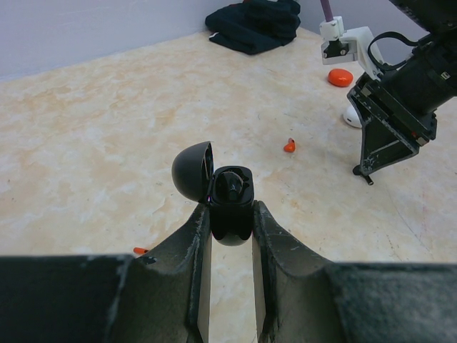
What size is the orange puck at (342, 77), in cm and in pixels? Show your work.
Actual size ≈ 4.8 cm
Edge pixels: (328, 77), (353, 77)
Size in the image = 353 - 328 = 25 px
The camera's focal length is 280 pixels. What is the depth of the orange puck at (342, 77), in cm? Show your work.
Depth = focal length · actual size / size in the image = 280 · 4.8 / 25 = 53.8 cm
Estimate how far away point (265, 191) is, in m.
0.35
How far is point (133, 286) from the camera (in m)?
0.04
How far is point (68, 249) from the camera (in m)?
0.28
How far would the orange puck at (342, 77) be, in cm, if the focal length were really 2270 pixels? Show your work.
Depth = focal length · actual size / size in the image = 2270 · 4.8 / 25 = 435.8 cm
